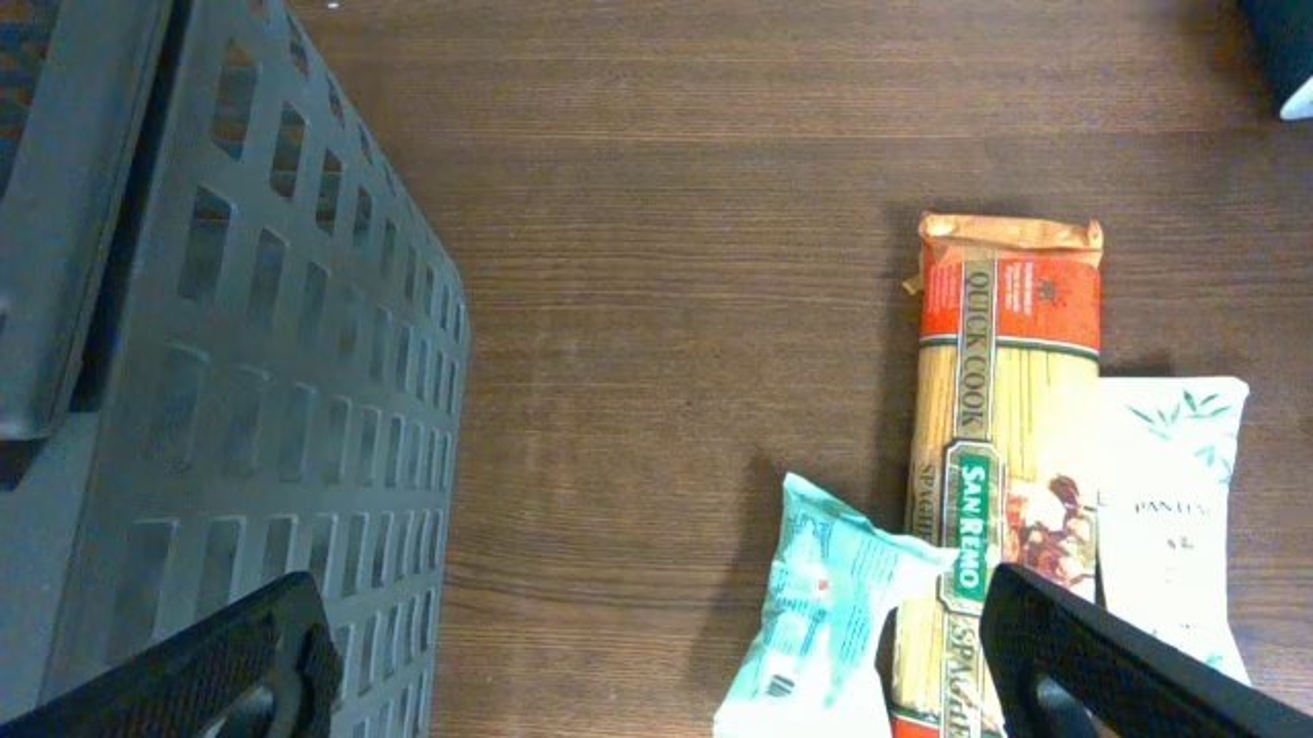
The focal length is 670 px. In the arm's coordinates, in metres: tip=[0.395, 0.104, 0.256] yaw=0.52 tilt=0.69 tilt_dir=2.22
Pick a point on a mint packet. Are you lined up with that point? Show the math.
Mint packet: at (850, 566)
Spot straight below the gripper: (708, 550)
Offset right in the image ~ 0.067 m
Offset up in the image ~ -0.006 m
Image right, in the arm's axes = (cos(yaw), sin(yaw)) = (cos(0.52), sin(0.52)) = (0.868, 0.497)
Image up, in the arm's axes = (-sin(yaw), cos(yaw)) = (-0.497, 0.868)
Move = offset right * image right + offset up * image up = 0.067 * (0.868, 0.497) + (-0.006) * (-0.497, 0.868) = (0.061, 0.028) m
Target = tip + move = (0.395, 0.104) + (0.061, 0.028) = (0.456, 0.132) m
Distance to move = sqrt(0.061**2 + 0.028**2) = 0.067 m
Lined up (within 0.02 m)? 0.067 >= 0.02, so no
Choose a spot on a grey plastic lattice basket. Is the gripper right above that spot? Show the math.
Grey plastic lattice basket: at (253, 468)
Spot straight below the gripper: (708, 550)
Offset right in the image ~ -0.107 m
Offset up in the image ~ 0.023 m
Image right, in the arm's axes = (cos(yaw), sin(yaw)) = (cos(0.52), sin(0.52)) = (0.868, 0.497)
Image up, in the arm's axes = (-sin(yaw), cos(yaw)) = (-0.497, 0.868)
Move = offset right * image right + offset up * image up = -0.107 * (0.868, 0.497) + 0.023 * (-0.497, 0.868) = (-0.104, -0.033) m
Target = tip + move = (0.395, 0.104) + (-0.104, -0.033) = (0.291, 0.071) m
Distance to move = sqrt((-0.104)**2 + (-0.033)**2) = 0.109 m
Lined up (within 0.02 m)? 0.109 >= 0.02, so no
